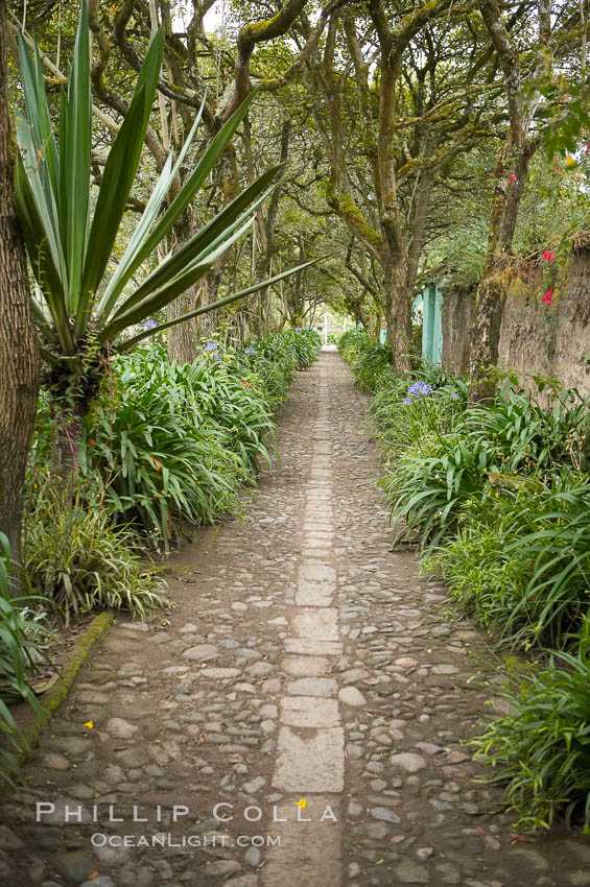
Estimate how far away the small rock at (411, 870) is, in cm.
211.1
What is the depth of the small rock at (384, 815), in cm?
238.5
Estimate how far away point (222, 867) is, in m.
2.129
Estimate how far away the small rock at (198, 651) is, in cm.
351.4
